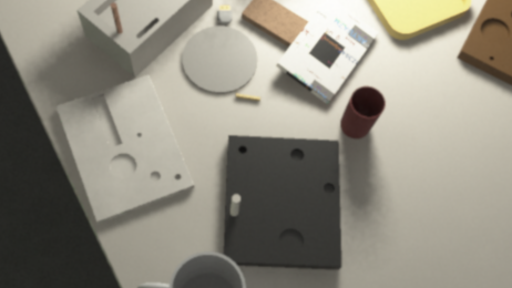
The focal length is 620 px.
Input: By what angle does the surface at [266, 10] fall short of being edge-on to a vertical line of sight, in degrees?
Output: 90
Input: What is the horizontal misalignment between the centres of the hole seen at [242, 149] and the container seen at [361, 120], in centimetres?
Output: 15.2
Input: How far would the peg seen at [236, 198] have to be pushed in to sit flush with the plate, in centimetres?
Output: 5.5
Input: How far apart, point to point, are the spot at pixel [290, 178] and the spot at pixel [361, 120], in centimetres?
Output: 10.9
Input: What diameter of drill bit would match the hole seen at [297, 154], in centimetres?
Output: 1.7
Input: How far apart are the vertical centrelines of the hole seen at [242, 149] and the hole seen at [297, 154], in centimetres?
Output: 6.7
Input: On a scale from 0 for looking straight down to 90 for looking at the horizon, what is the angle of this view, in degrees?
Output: 23
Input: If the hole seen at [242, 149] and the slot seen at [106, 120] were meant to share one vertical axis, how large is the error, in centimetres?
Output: 17.2
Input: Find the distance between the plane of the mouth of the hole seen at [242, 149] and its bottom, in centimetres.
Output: 1.3
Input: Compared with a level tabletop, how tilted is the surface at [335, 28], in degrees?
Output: 10
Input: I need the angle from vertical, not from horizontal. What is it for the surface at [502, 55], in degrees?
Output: 90
